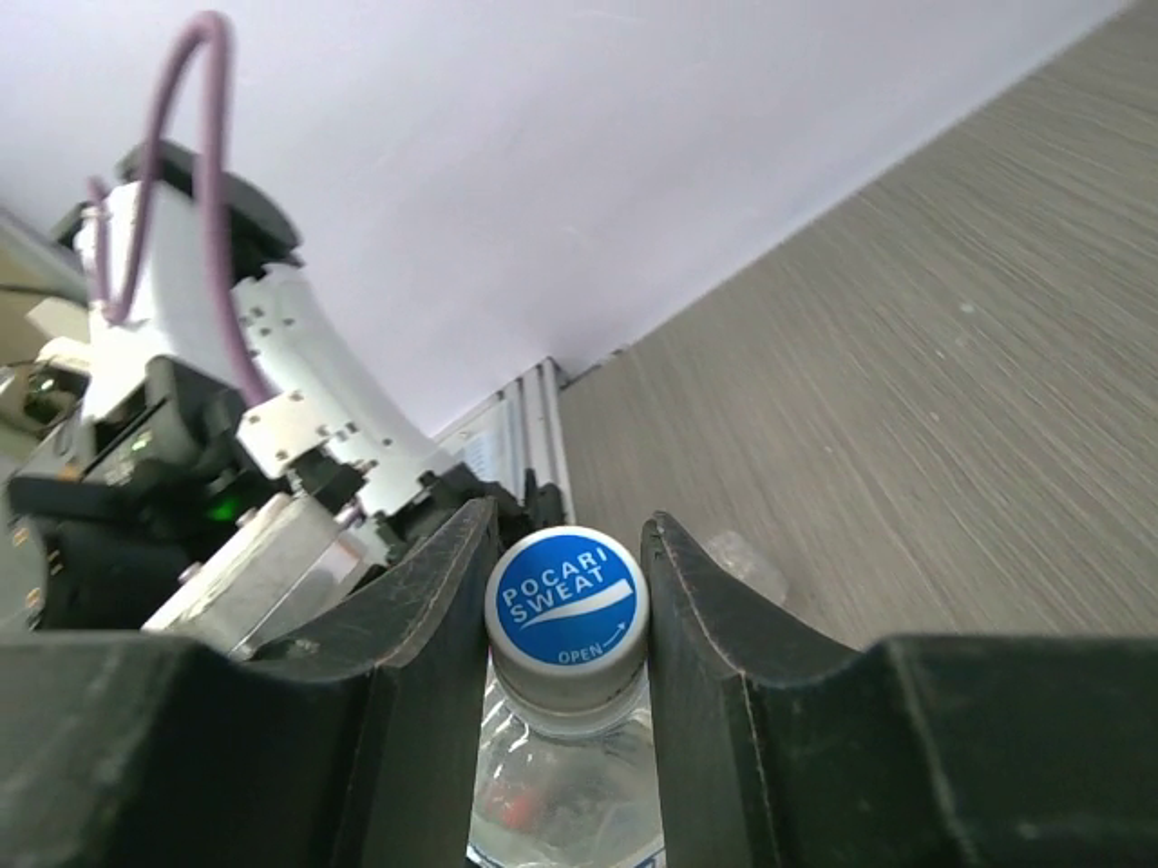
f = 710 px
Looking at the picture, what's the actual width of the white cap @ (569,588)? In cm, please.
2.6 cm or so.
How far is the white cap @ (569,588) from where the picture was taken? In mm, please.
Looks like 119 mm.
